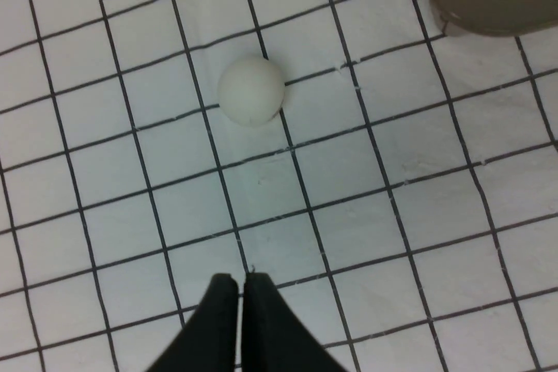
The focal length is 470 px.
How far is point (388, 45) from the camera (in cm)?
28.5
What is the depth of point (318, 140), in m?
0.29
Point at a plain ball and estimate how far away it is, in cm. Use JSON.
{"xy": [251, 83], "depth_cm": 26.5}
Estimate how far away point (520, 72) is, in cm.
27.3
